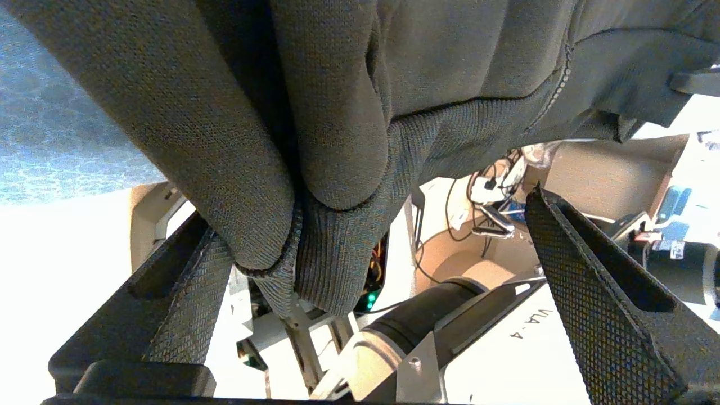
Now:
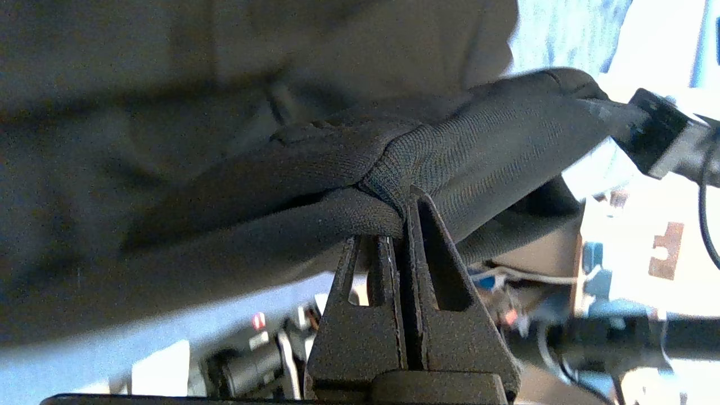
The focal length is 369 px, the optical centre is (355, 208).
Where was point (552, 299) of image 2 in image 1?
hidden
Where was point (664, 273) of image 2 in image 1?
out of view
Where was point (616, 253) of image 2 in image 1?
[697, 206]
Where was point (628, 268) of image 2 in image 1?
[703, 224]
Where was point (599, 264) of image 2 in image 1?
[677, 214]
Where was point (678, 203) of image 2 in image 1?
out of view
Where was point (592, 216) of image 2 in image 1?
[685, 158]
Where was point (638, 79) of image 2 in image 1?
out of view
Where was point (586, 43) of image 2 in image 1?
out of view
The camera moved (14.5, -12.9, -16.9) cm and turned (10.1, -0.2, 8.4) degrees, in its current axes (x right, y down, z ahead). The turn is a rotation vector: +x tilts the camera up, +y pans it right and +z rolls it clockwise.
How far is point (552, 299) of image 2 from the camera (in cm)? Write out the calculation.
Match in image 1: hidden, so can't triangulate
Depth by eye ~ 142.3 cm
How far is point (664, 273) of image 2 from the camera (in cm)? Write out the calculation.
Match in image 1: out of view, so can't triangulate
Depth by eye ~ 139.2 cm
